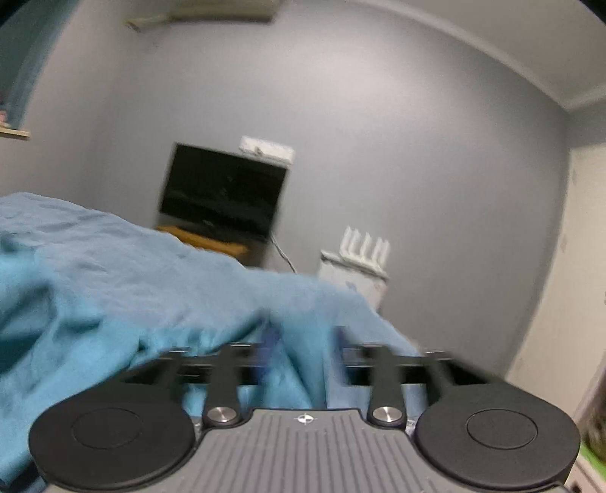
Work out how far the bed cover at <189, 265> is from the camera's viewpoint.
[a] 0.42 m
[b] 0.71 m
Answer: [b]
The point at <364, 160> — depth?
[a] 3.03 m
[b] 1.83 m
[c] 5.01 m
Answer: [b]
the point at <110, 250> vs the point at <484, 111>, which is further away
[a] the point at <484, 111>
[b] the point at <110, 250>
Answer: [a]
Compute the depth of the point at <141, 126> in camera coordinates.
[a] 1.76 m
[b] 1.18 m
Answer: [a]
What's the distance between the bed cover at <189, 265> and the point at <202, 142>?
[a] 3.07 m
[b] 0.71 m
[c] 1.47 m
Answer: [c]
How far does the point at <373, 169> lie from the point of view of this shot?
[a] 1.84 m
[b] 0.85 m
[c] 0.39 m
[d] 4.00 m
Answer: [a]
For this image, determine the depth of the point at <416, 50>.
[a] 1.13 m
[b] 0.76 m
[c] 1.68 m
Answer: [c]
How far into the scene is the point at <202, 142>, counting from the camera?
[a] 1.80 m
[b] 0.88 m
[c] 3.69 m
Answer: [a]
